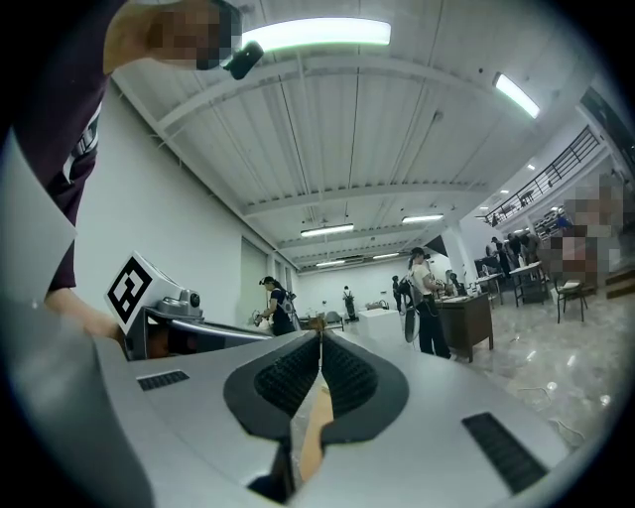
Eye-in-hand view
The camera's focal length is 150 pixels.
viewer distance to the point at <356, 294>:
5.33 meters
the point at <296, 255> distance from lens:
5.24 meters
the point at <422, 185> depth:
2.61 meters
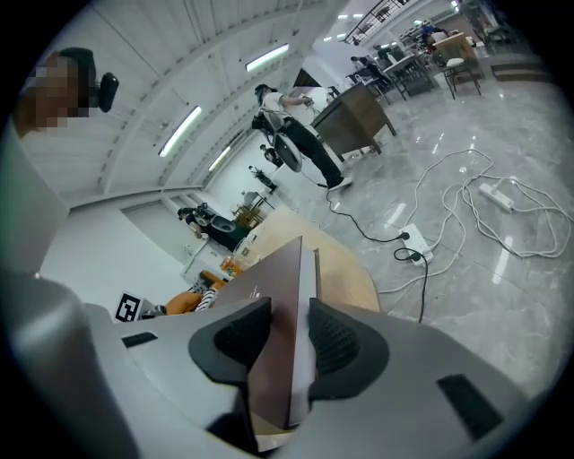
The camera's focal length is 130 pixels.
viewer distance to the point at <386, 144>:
1.27 meters
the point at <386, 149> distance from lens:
1.21 meters
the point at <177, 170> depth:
3.36 meters
